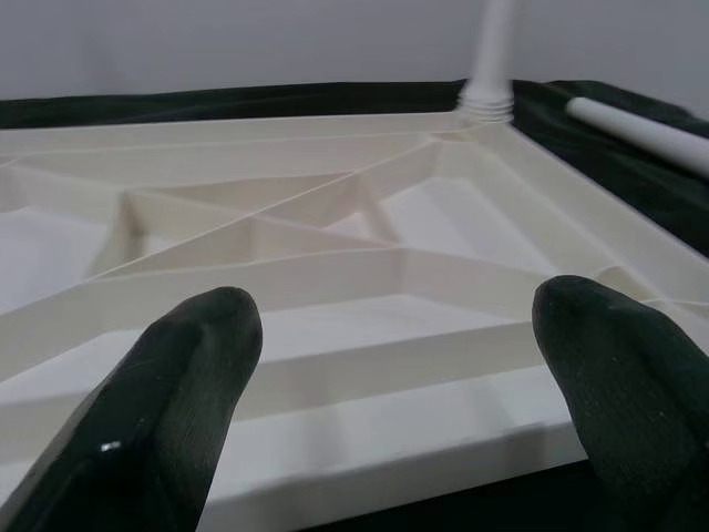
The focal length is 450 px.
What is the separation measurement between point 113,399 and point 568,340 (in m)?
0.079

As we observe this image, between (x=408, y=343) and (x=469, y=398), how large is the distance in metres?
0.031

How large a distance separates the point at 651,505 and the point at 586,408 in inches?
0.73

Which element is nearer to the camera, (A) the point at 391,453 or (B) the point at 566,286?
(B) the point at 566,286

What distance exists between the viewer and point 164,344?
0.229ft

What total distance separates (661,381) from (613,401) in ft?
0.040

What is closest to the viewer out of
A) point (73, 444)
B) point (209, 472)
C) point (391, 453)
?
point (73, 444)

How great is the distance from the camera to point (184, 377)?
0.065 m

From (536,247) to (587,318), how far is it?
20.6 centimetres

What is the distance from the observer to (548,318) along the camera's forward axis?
97mm

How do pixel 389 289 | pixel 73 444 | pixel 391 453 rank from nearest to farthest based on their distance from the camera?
pixel 73 444 → pixel 391 453 → pixel 389 289

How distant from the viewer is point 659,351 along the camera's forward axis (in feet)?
0.216

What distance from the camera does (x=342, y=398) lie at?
0.171 metres

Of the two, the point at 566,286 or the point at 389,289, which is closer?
the point at 566,286

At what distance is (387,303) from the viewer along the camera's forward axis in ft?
0.757

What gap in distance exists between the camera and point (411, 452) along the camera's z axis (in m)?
0.151

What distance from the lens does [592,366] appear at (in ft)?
0.260

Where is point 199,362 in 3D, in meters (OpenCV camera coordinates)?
(-0.025, 0.015, 0.070)

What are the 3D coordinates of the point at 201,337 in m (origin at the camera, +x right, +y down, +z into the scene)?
(-0.025, 0.012, 0.073)

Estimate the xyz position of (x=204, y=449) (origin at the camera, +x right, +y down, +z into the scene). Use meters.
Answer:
(-0.025, 0.030, 0.073)

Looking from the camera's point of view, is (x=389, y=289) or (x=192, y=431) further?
(x=389, y=289)

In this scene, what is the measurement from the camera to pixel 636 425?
0.224 ft
